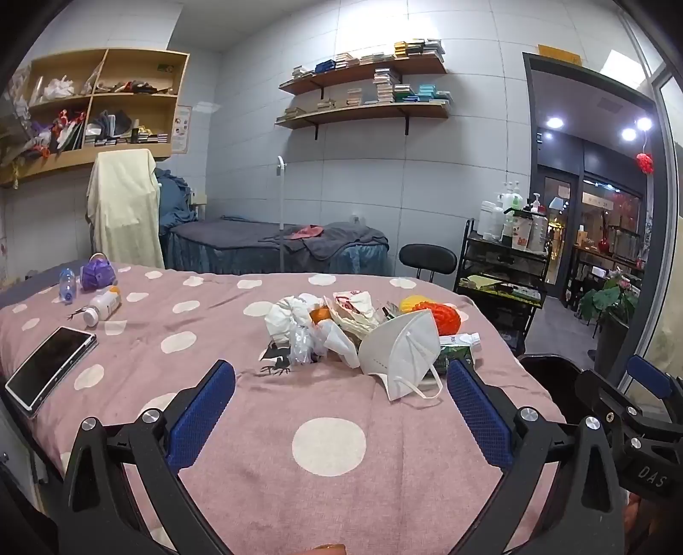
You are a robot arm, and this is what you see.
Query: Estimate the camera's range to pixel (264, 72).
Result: 179.8 cm
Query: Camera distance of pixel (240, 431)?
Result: 21.8 cm
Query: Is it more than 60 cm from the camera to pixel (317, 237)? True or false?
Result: true
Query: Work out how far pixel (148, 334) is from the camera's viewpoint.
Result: 39.2 cm
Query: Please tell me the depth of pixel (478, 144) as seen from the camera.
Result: 114.2 cm
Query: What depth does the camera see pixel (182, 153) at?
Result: 225.6 cm
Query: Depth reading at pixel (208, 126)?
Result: 239.7 cm
